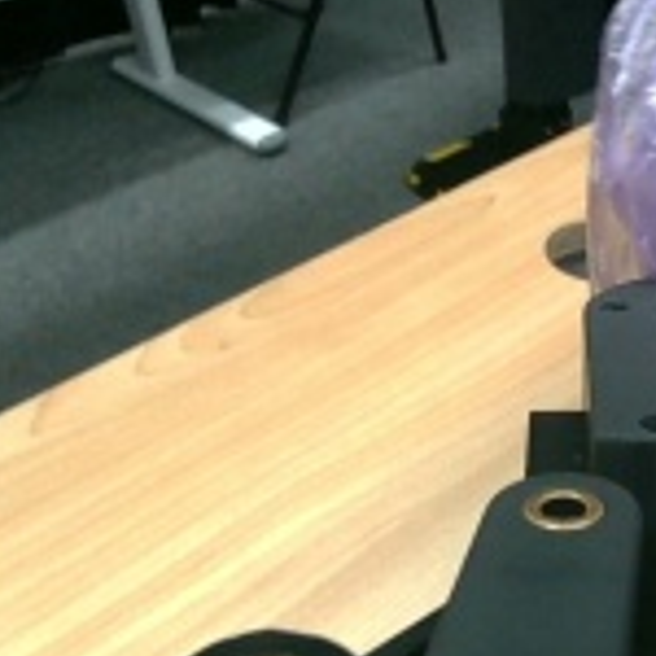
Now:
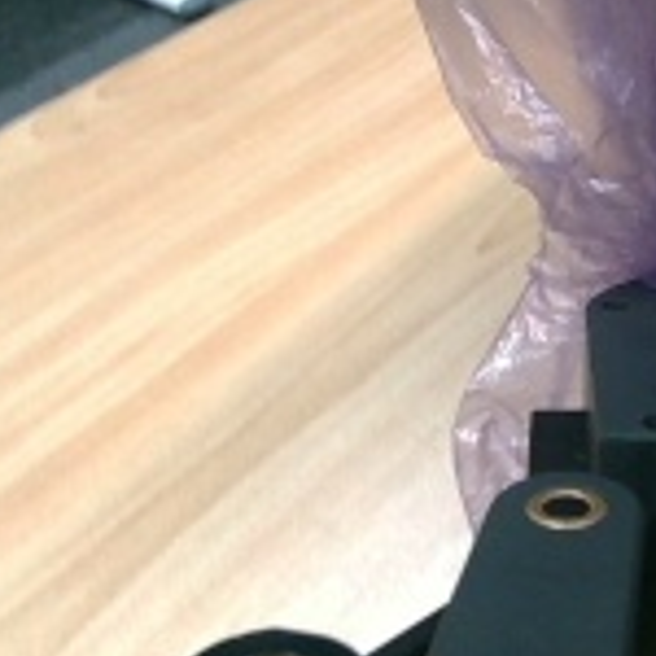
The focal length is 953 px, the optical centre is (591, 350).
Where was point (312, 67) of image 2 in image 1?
[432, 308]
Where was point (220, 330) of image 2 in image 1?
[343, 570]
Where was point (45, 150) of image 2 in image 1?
[192, 365]
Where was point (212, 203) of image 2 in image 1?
[339, 437]
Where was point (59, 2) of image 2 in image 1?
[145, 126]
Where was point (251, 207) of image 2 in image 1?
[374, 446]
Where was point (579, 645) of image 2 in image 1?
on the gripper
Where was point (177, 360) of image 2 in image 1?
[303, 597]
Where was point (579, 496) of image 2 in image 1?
on the gripper
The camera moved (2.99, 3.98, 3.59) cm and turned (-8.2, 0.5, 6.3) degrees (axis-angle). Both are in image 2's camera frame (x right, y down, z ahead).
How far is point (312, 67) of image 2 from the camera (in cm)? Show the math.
Same point in image 1: (432, 308)
Lens distortion: small
With the camera's turn undone = (432, 308) rotated by (8.2, -0.5, -6.3) degrees = (410, 188)
Parallax in y = 188 - 67 = 121 px
Pixels from centre = 188 - 350 = -162 px
Depth = (focal length * move down - pixels from centre * move ahead) / parallax = (953 * 3.98 - (-162) * 3.59) / 121 = (3792.94 - (-581.58)) / 121 = 4374.52 / 121 = 36.2 cm
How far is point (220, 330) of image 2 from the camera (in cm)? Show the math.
Same point in image 1: (343, 570)
Lens distortion: small
With the camera's turn undone = (343, 570) rotated by (8.2, -0.5, -6.3) degrees = (358, 456)
Parallax in x = 358 - 220 = 138 px
Pixels from centre = 358 - 591 = -233 px
Depth = (focal length * move right - pixels from centre * move ahead) / parallax = (953 * 2.99 - (-233) * 3.59) / 138 = (2849.47 - (-836.47)) / 138 = 3685.94 / 138 = 26.7 cm
